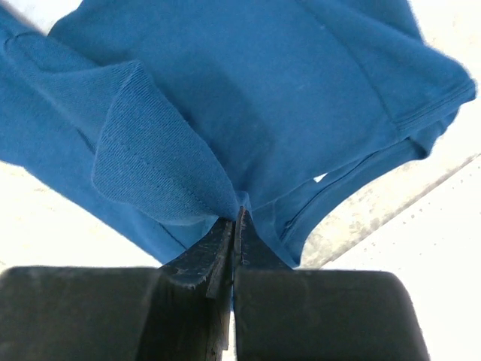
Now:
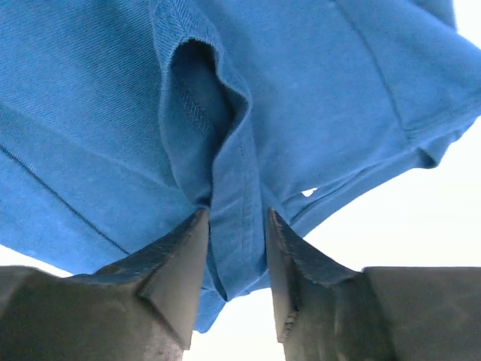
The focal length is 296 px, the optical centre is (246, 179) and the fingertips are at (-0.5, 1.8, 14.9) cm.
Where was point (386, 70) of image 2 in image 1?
[371, 74]
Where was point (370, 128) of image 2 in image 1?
[365, 121]
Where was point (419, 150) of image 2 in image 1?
[412, 141]
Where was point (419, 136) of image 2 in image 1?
[407, 127]
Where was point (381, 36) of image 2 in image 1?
[362, 47]
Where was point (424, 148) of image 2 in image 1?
[415, 139]
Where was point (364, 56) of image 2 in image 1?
[351, 63]
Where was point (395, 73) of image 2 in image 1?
[379, 76]
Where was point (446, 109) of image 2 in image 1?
[426, 104]
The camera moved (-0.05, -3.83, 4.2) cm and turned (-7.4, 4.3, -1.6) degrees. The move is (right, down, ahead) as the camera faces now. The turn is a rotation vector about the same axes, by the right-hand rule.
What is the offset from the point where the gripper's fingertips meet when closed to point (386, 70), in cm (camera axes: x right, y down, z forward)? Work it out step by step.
Same point in image 1: (371, 74)
Lens distortion: small
Corrected for the turn = (371, 74) rotated by (7.4, -4.3, 1.6) degrees = (355, 36)
Shift in y = 36 - 70 = -34 px
Pixels from centre = 36 - 179 = -143 px
Depth = (focal length · move down - pixels from centre · move ahead) / shift = (296 · (-3.83) - (-143) · 4.2) / (-34) = (-1133.68 - (-600.6)) / (-34) = -533.08 / (-34) = 15.7 cm
Right of the camera = (x - centre x) · depth / focal length = (386 - 246) · 15.7 / 296 = 7.4 cm
Down from the camera = (y - centre y) · depth / focal length = (70 - 179) · 15.7 / 296 = -5.8 cm
Offset = (right, down, depth) - fingertips = (7.4, -5.8, 15.7) - (-0.5, 1.8, 14.9) = (7.9, -7.6, 0.8) cm
If I closed now, would that point be between the fingertips? no
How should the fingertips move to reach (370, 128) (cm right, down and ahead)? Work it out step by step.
Same point in image 1: (365, 121)
Lens distortion: small
Corrected for the turn = (365, 121) rotated by (7.4, -4.3, 1.6) degrees = (345, 85)
Shift in y = 85 - 128 = -43 px
Pixels from centre = 85 - 179 = -94 px
Depth = (focal length · move down - pixels from centre · move ahead) / shift = (296 · (-3.83) - (-94) · 4.2) / (-43) = (-1133.68 - (-394.8)) / (-43) = -738.88 / (-43) = 17.2 cm
Right of the camera = (x - centre x) · depth / focal length = (370 - 246) · 17.2 / 296 = 7.2 cm
Down from the camera = (y - centre y) · depth / focal length = (128 - 179) · 17.2 / 296 = -3.0 cm
Offset = (right, down, depth) - fingertips = (7.2, -3.0, 17.2) - (-0.5, 1.8, 14.9) = (7.7, -4.8, 2.3) cm
If I closed now, would that point be between the fingertips? no
